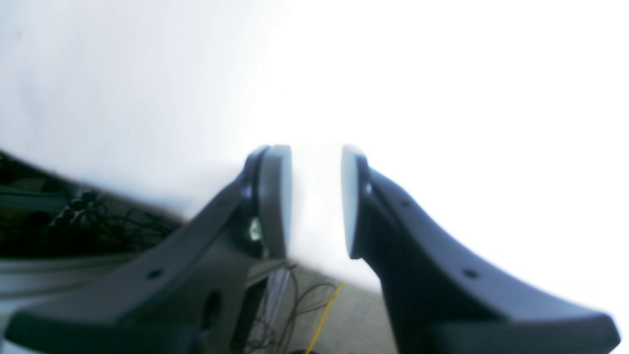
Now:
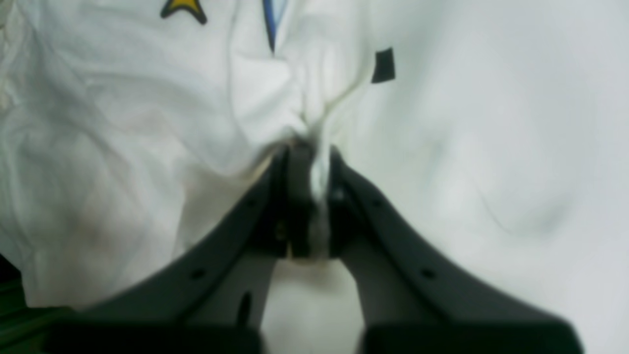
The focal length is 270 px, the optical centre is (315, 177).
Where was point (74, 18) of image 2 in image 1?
out of view
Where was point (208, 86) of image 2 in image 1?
out of view
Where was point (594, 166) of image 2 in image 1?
out of view
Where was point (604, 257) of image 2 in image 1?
out of view
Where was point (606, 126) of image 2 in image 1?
out of view
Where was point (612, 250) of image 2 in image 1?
out of view
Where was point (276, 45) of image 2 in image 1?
out of view
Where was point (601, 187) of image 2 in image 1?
out of view
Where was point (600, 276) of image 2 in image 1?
out of view
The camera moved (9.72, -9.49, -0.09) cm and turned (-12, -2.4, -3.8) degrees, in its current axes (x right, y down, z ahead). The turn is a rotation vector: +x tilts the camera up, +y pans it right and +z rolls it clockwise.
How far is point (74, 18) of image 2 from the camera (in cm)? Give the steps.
Match in image 1: out of view, so can't triangulate
Depth by eye ≈ 13.8 cm
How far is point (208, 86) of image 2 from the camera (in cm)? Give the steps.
Match in image 1: out of view, so can't triangulate
Depth by eye ≈ 13.3 cm
